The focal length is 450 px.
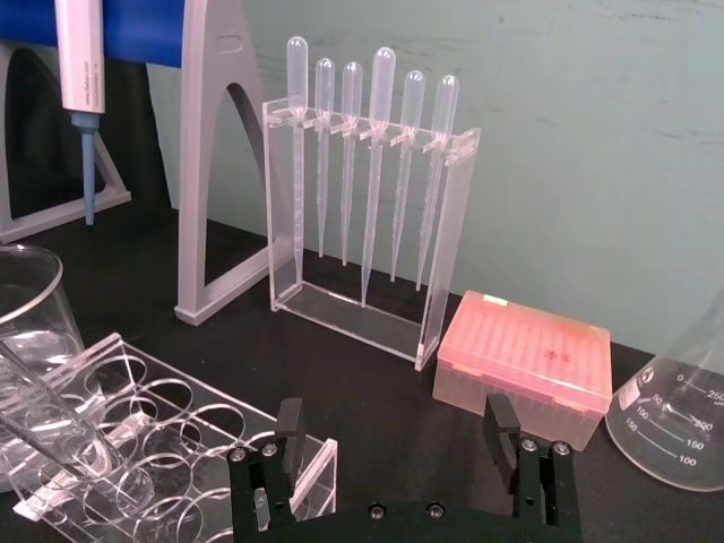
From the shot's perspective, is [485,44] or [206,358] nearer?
[206,358]

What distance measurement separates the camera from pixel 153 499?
259mm

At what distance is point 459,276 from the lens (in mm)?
811

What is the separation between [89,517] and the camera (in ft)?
0.805

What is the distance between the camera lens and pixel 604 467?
0.979ft

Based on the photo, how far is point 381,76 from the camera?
0.292m

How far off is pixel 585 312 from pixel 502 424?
675mm

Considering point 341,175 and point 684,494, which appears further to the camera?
point 341,175

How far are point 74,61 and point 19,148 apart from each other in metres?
0.540

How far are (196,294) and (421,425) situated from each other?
21.9cm

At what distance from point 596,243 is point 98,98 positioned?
662 mm

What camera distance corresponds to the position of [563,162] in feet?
2.094

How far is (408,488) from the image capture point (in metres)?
0.278

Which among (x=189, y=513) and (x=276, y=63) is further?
(x=276, y=63)

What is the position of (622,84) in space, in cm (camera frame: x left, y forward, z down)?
(-33.3, 56.2, -24.0)

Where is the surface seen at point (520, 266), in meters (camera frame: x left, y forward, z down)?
(-0.268, 0.747, -0.010)

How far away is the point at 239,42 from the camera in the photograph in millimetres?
346
